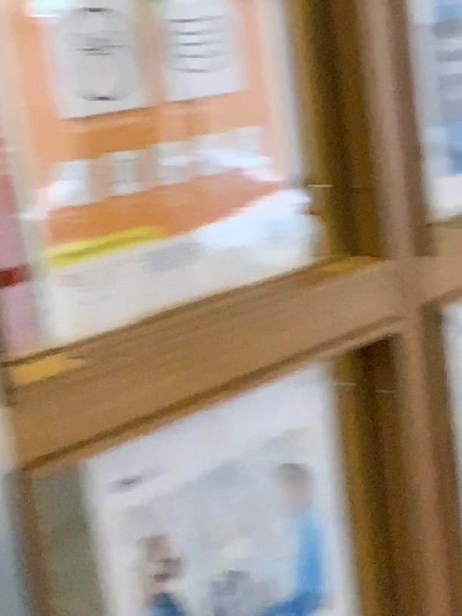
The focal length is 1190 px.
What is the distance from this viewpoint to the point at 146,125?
29.0 inches

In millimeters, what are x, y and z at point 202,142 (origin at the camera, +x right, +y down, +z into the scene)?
(-18, -107, 776)

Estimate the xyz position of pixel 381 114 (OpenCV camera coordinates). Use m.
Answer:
(0.11, -0.14, 0.85)

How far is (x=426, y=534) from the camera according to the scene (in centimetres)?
92

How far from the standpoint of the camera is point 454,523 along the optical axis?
0.94 meters

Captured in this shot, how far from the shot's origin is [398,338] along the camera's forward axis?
0.89m

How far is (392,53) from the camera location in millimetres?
841

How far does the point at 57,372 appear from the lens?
2.29ft

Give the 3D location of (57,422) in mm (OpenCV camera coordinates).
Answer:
(-99, 66, 696)

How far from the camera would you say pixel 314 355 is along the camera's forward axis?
822 millimetres

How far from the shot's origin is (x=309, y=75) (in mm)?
897

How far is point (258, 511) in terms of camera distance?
0.83 m
